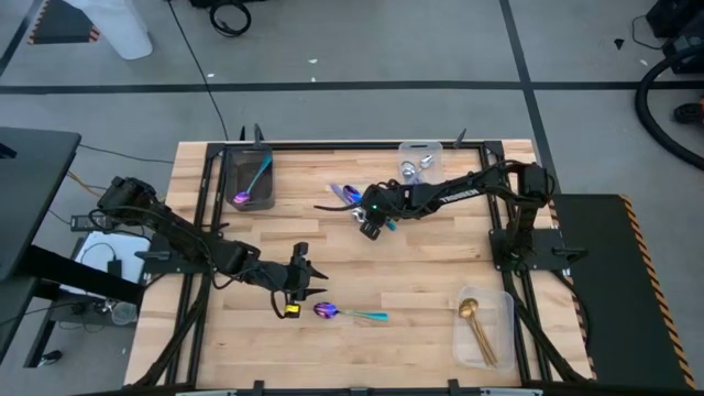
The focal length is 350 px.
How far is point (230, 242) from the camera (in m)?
0.766
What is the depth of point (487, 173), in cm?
71.9
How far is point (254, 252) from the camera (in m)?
0.783
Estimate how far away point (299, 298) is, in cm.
83.0
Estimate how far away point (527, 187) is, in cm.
69.5
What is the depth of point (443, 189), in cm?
79.3
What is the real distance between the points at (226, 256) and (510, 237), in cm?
69.7
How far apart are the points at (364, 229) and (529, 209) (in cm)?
41.1
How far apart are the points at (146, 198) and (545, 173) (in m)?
0.819
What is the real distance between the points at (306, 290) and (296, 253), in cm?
9.4
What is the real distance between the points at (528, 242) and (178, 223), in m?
0.822
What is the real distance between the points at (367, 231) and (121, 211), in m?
0.575
